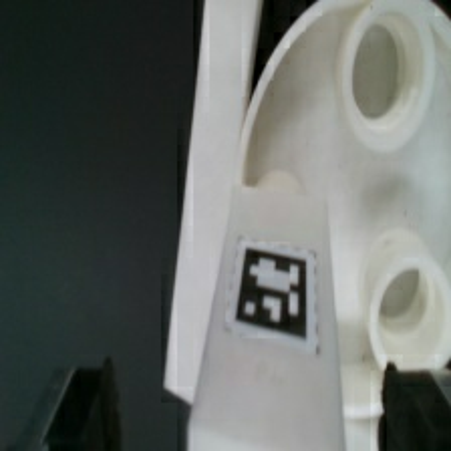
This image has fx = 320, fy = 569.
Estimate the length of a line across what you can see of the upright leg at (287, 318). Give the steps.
Actual span ~ 3.7 cm
Edge pixels: (210, 318), (335, 318)
Span in pixels = 335 - 210 = 125 px
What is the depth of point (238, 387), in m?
0.081
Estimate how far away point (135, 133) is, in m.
0.171
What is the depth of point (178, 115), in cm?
16.5
